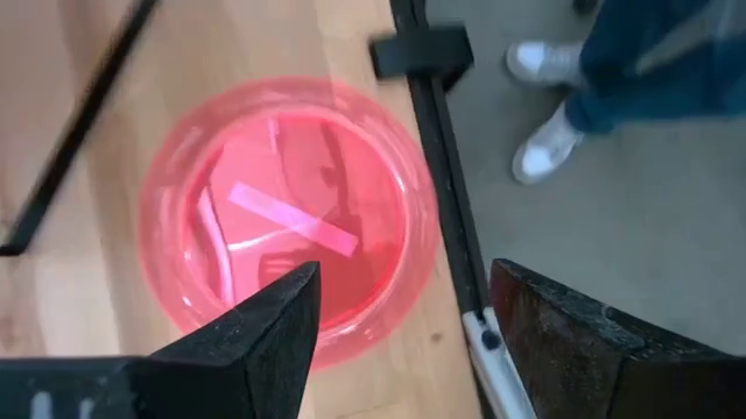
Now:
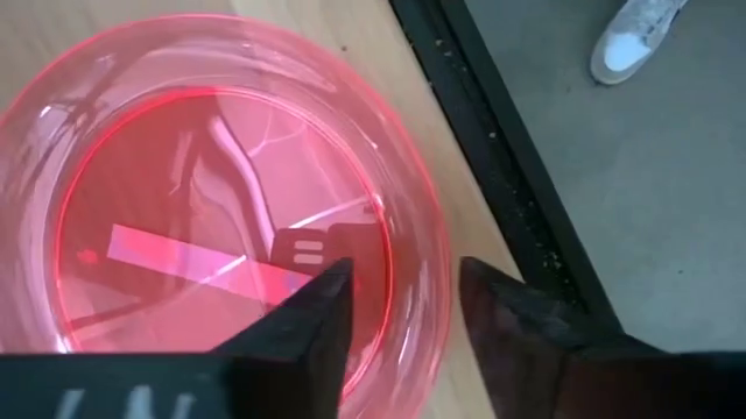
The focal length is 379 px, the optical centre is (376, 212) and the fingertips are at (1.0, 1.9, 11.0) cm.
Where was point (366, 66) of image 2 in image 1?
[397, 119]
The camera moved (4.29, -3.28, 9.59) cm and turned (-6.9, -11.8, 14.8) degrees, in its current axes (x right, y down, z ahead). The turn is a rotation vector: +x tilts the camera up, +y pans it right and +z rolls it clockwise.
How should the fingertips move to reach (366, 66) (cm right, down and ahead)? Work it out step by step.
Match in image 1: (397, 119)
Lens distortion: small
Without the rotation = (397, 119) rotated by (6.9, 11.8, -14.8) degrees = (446, 53)
Disparity in x = 446 - 366 = 80 px
Pixels from centre = 446 - 376 = 70 px
Depth = (focal length * move right - pixels from centre * move ahead) / disparity = (379 * 4.29 - 70 * 9.59) / 80 = (1625.91 - 671.3) / 80 = 954.61 / 80 = 11.9 cm
Right of the camera = (x - centre x) * depth / focal length = (366 - 376) * 11.9 / 379 = -0.3 cm
Down from the camera = (y - centre y) * depth / focal length = (66 - 212) * 11.9 / 379 = -4.6 cm
From the fingertips = (right, down, depth) - fingertips = (-0.3, -4.6, 11.9) - (1.0, 1.9, 11.0) = (-1.3, -6.5, 0.9) cm
Between the fingers? no
